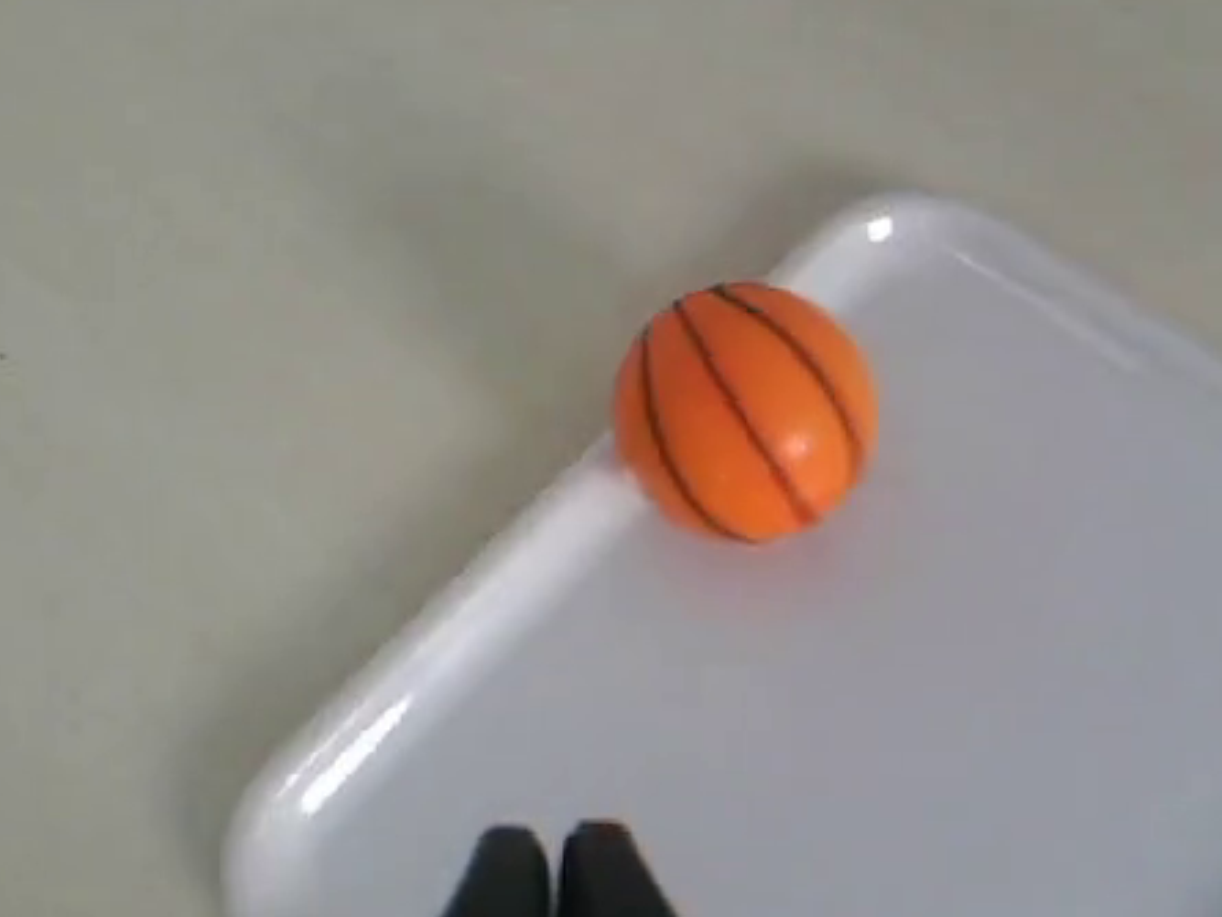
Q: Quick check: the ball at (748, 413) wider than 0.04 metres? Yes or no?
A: Yes
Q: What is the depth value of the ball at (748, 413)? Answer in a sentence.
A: From where the picture was taken, the ball at (748, 413) is about 28.1 centimetres away.
